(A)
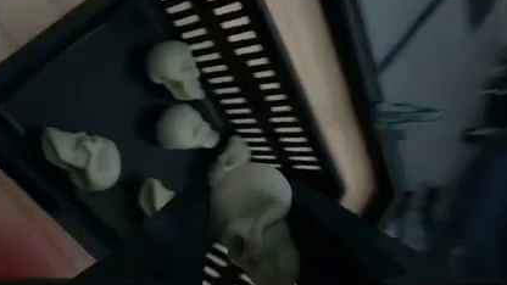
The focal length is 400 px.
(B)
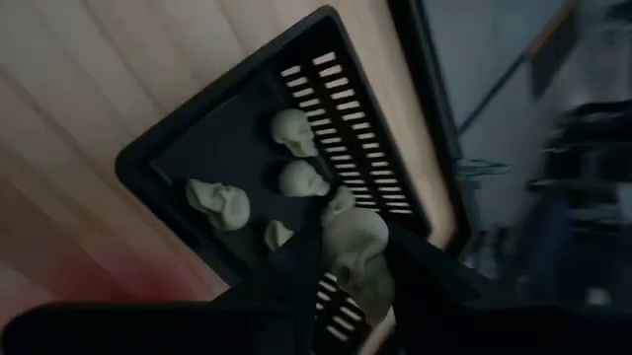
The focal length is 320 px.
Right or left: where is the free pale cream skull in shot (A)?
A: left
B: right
A
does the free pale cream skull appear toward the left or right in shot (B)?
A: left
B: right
A
